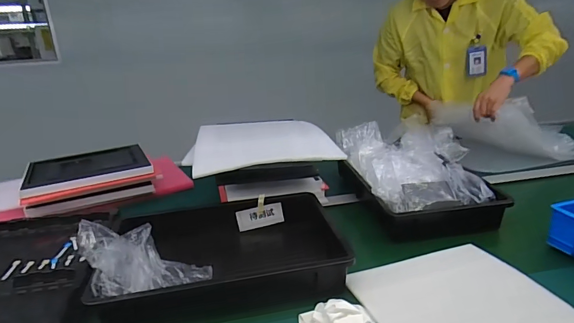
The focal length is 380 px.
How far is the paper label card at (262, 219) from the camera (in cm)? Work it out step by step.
Edge pixels: (237, 222), (283, 212)
Real size ≈ 11.0 cm
Apparent size = √((283 − 237)² + (222 − 212)²) = 47 px
Distance from the camera = focal length × real size / apparent size = 380 × 11.0 / 47 = 88.9 cm
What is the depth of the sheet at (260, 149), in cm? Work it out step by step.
Edge pixels: (192, 175), (346, 155)
Real size ≈ 39.5 cm
Apparent size = √((346 − 192)² + (175 − 155)²) = 155 px
Distance from the camera = focal length × real size / apparent size = 380 × 39.5 / 155 = 96.8 cm
